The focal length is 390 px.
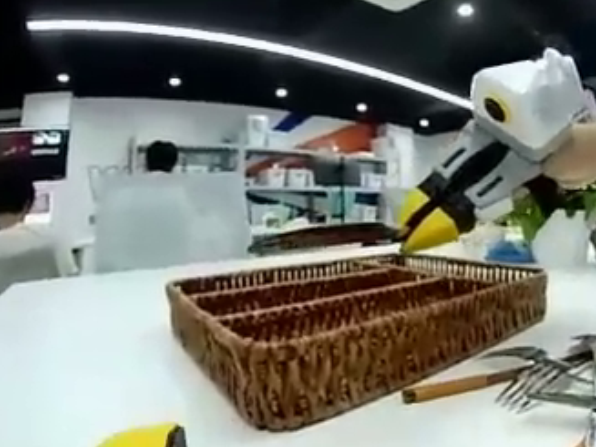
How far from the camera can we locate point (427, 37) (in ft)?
10.693

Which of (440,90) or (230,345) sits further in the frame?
(440,90)

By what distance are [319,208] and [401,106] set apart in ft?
6.926

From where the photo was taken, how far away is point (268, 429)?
194mm

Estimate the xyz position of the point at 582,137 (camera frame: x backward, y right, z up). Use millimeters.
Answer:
(-259, 238, 80)

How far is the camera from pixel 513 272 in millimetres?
394

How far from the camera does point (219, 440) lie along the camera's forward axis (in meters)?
0.181

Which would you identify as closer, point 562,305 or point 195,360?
point 195,360

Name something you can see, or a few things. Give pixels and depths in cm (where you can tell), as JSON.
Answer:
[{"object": "basket", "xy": [347, 332], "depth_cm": 21.2}, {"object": "knife", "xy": [336, 236]}]

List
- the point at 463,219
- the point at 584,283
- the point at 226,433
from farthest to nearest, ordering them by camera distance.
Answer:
the point at 584,283
the point at 463,219
the point at 226,433

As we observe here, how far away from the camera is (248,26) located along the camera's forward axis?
124.76 inches

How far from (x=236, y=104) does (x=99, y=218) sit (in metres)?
4.096

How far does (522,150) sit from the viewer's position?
0.868ft

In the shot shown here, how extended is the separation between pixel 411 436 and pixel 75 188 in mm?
4582

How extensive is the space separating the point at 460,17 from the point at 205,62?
2.670 metres

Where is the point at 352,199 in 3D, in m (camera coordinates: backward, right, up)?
(-4.110, 0.585, 0.253)

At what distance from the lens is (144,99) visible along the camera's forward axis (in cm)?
431.8

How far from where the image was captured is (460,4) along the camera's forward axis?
2616 mm
